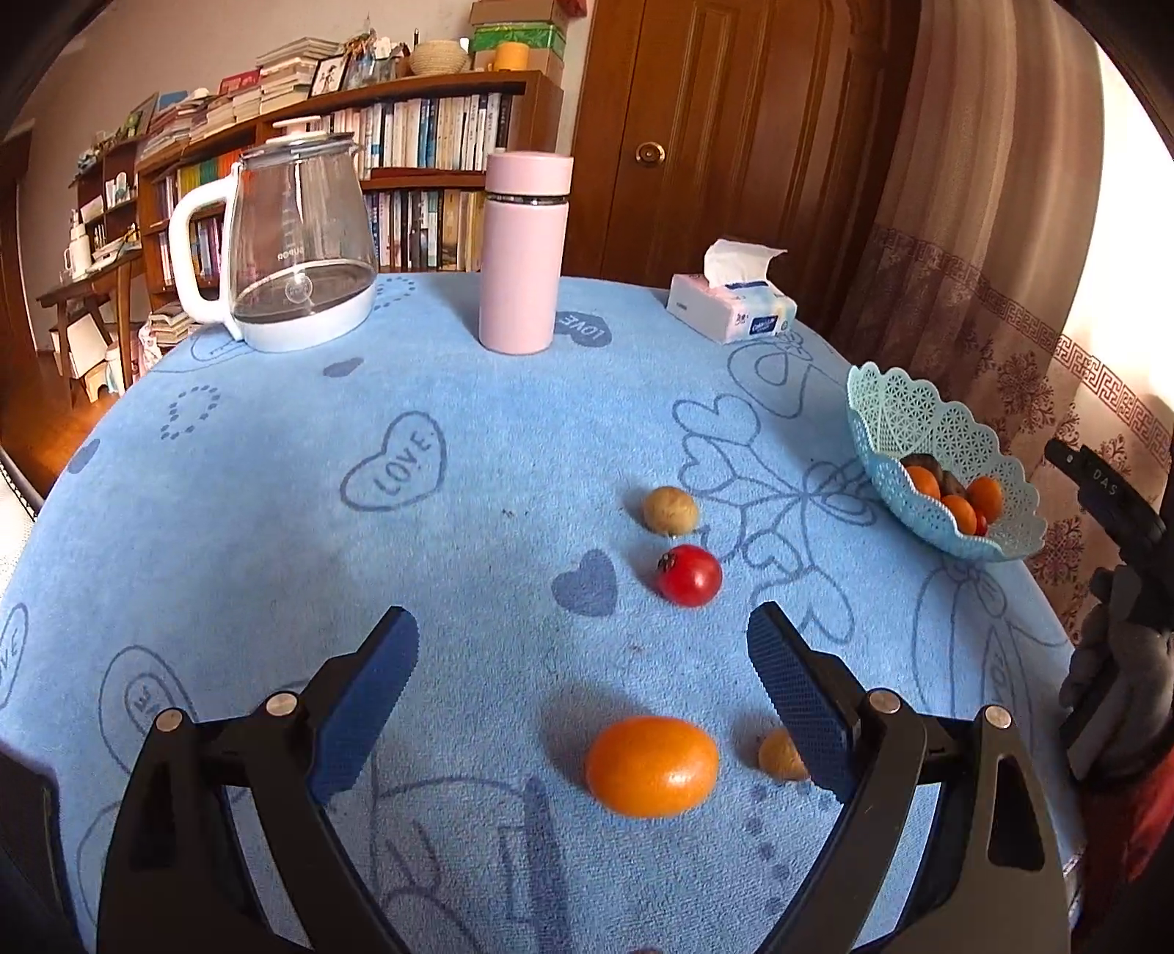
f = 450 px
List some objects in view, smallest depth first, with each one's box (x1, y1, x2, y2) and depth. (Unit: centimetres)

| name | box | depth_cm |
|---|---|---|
| small brown longan | [758, 728, 810, 782] | 13.3 |
| red cherry tomato | [656, 544, 723, 608] | 18.9 |
| small brown longan | [643, 486, 699, 536] | 21.9 |
| pink thermos bottle | [478, 151, 573, 354] | 27.9 |
| glass electric kettle | [168, 132, 378, 352] | 28.6 |
| blue lace basket | [847, 362, 1047, 562] | 34.0 |
| tissue box | [666, 274, 797, 343] | 40.9 |
| wooden bookshelf | [135, 71, 562, 309] | 69.9 |
| book | [440, 189, 460, 271] | 94.7 |

